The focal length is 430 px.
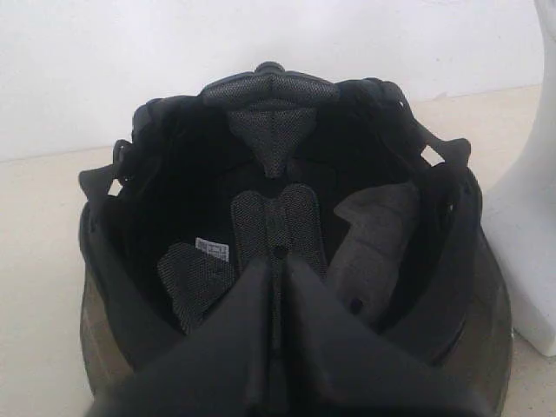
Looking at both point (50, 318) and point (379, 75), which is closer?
point (50, 318)

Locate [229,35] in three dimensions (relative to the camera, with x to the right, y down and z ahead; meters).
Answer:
(-0.068, -0.224, 0.624)

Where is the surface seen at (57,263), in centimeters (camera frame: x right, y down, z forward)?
(-22.9, 7.8, 45.0)

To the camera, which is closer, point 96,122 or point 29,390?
point 29,390

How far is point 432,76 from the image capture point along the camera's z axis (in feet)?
2.265

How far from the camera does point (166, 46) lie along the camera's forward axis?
623mm

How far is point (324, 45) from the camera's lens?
647mm

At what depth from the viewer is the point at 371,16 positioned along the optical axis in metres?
0.630

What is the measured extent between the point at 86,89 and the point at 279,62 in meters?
0.292

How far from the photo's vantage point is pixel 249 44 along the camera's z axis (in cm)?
63.4

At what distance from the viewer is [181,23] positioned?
23.94 inches

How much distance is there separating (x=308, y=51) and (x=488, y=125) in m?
0.291

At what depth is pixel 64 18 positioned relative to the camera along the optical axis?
1.930ft

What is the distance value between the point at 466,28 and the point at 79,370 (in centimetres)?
66.4

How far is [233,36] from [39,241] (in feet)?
1.231

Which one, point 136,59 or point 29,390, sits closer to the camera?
point 29,390

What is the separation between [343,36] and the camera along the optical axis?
0.643 m

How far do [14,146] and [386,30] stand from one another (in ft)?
1.968

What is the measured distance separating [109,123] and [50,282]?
1.048ft

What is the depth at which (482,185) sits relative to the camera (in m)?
0.507

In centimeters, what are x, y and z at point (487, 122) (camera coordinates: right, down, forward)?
(31.8, -10.0, 65.1)
